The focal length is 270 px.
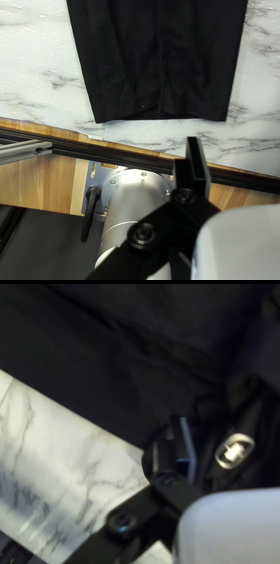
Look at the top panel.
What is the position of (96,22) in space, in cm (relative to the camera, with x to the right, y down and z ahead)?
(-5.5, -15.1, 35.7)

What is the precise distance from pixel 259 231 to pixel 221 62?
0.338 meters

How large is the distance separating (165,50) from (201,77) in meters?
0.063

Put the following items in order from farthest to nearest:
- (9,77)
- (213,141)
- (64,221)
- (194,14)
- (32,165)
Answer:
(64,221) → (32,165) → (213,141) → (9,77) → (194,14)

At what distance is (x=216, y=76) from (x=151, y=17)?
0.389 ft

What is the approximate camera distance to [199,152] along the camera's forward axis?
126 millimetres

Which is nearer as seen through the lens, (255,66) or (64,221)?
(255,66)

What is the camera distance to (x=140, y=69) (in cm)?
38.2

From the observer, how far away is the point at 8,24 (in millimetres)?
366

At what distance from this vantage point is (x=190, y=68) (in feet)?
1.238

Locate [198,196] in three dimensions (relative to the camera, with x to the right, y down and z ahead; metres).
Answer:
(0.022, 0.022, 0.103)

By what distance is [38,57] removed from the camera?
38.5 centimetres

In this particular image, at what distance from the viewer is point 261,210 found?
0.248ft

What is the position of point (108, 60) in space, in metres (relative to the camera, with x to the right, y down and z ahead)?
(-0.042, -0.108, 0.376)

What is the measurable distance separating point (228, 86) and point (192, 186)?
1.007 feet

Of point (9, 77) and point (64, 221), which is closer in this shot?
point (9, 77)

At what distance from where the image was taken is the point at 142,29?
0.360m

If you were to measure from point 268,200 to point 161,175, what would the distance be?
213 mm

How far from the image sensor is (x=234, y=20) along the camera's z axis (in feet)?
1.131

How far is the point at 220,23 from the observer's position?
0.349 m

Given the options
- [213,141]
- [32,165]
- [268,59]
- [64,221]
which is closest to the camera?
[268,59]

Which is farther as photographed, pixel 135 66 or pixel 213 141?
pixel 213 141

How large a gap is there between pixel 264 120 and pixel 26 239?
79.4cm
